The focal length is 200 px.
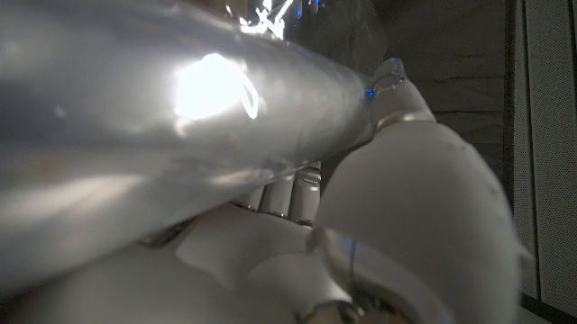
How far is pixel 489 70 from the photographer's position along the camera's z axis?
2.087 ft

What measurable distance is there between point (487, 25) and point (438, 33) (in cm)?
15.9

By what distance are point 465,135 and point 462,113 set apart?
2.52 inches

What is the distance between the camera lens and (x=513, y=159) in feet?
2.105

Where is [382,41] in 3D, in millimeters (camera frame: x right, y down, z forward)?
(284, -369, 628)

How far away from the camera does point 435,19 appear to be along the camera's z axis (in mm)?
633

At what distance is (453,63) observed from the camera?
0.634 metres

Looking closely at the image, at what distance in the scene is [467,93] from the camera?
2.082 feet

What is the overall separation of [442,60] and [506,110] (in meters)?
0.252

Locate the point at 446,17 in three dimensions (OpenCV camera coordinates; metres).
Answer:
(0.490, -0.444, 0.634)

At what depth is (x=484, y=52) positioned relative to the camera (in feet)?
2.087

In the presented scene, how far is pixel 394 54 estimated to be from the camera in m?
0.631

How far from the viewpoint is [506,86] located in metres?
0.638

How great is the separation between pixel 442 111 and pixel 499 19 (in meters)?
0.328

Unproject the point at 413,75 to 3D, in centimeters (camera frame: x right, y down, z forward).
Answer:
(38.3, -27.4, 63.1)

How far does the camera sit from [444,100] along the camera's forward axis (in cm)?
63.3

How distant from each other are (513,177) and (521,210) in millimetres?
105
